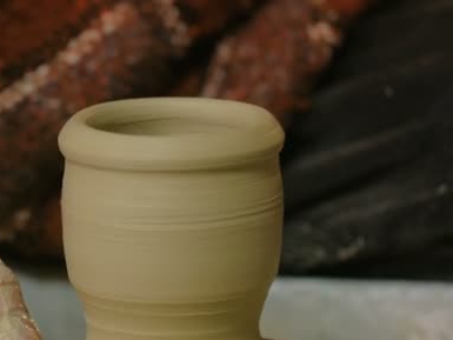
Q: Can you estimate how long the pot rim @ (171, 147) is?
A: 8.9 cm.
